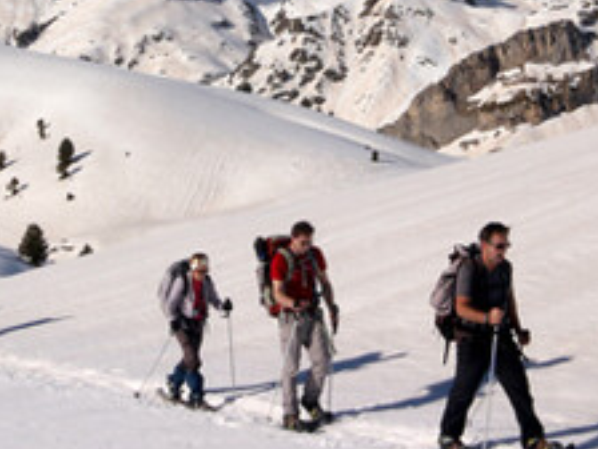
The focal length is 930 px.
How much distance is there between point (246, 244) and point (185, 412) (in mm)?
16840

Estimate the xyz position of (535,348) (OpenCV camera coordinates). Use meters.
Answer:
(3.47, 1.80, 13.55)

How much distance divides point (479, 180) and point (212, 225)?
1242 centimetres

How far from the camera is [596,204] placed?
20524 millimetres

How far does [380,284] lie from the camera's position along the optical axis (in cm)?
1936

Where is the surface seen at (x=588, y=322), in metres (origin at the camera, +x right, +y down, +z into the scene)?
(4.46, 1.49, 14.10)

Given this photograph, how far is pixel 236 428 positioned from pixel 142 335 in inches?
356

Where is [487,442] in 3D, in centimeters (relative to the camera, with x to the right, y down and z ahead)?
(180, 204, 894)

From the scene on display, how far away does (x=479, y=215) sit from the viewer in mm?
23130

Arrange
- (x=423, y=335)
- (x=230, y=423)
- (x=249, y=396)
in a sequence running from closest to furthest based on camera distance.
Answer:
(x=230, y=423) → (x=249, y=396) → (x=423, y=335)

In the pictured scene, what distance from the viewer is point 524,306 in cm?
1537

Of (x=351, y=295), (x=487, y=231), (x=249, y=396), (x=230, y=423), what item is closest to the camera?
(x=487, y=231)

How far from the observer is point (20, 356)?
18.4 meters

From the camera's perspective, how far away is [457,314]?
27.4ft

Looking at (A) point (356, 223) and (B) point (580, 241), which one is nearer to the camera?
(B) point (580, 241)

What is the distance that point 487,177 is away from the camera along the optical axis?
2868 centimetres

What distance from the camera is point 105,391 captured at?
13.7 m

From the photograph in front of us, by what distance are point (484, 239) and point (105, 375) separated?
28.5 ft

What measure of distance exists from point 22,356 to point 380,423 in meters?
9.78

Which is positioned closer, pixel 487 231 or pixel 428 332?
pixel 487 231

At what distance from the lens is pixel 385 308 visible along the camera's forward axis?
17.5m

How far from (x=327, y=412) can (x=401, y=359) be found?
3632 mm
